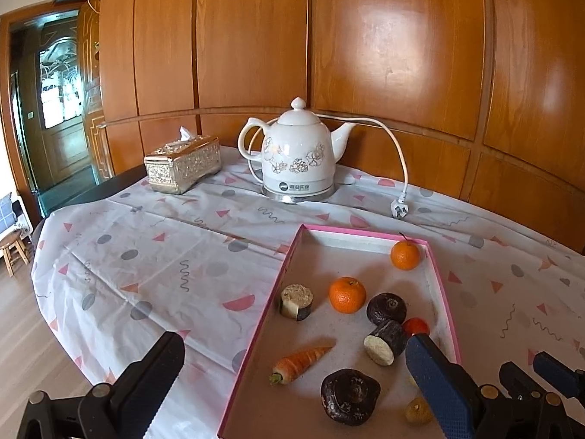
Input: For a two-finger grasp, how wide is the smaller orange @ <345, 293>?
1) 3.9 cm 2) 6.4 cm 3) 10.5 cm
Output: 1)
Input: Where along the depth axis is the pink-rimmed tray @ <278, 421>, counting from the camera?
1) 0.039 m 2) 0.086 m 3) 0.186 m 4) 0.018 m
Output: 3)
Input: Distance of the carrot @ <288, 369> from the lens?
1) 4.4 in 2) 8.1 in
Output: 2)
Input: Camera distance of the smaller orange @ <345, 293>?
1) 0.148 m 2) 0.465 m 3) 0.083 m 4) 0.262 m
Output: 4)
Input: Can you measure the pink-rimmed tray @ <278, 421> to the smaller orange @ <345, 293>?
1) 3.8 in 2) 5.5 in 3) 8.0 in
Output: 2)
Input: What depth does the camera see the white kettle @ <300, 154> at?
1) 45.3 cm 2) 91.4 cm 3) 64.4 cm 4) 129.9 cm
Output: 1)
